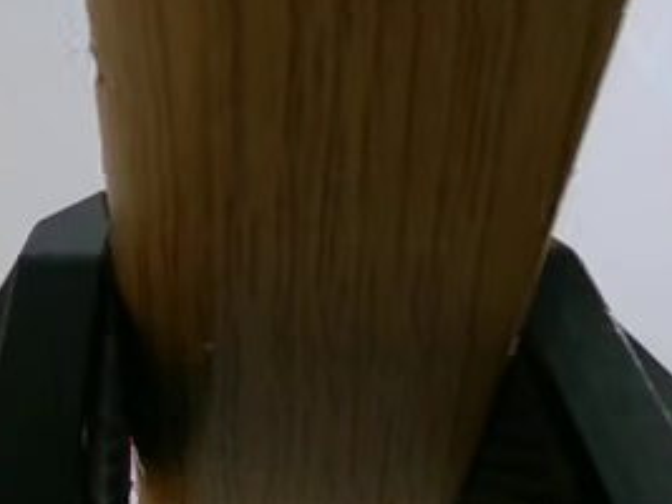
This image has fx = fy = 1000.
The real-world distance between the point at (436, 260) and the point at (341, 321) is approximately 0.008 meters.
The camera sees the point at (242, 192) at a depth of 0.062 meters.
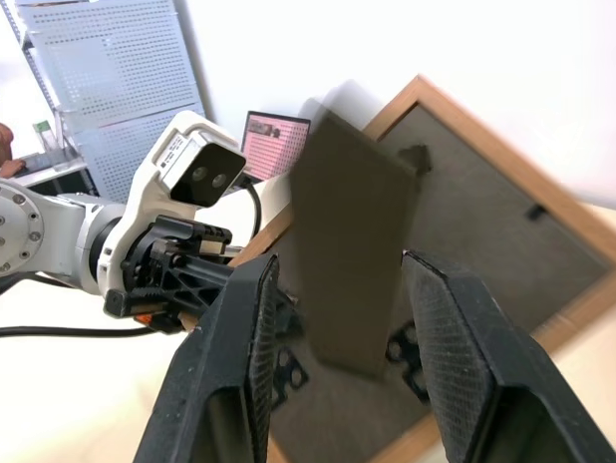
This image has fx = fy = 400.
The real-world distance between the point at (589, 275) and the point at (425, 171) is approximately 0.081 meters.
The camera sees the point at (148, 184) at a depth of 0.218 meters.
